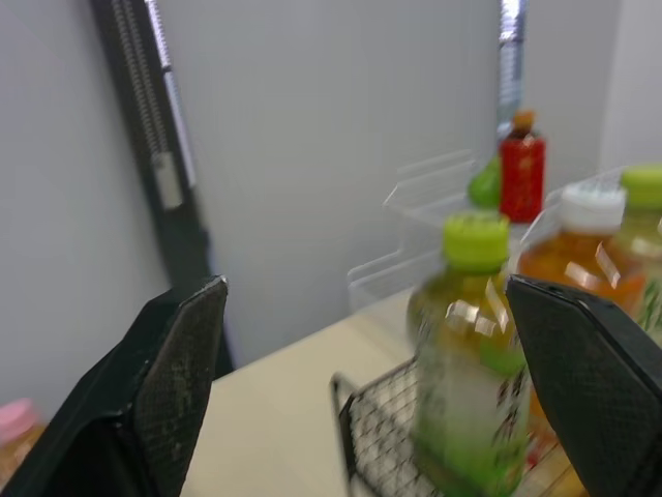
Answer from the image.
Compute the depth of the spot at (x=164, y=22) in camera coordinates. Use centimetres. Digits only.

54.5

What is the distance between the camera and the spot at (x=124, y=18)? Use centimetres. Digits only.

51.7

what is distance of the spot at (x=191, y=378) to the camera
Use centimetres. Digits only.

7.6

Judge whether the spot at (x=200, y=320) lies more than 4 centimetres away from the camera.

Yep.

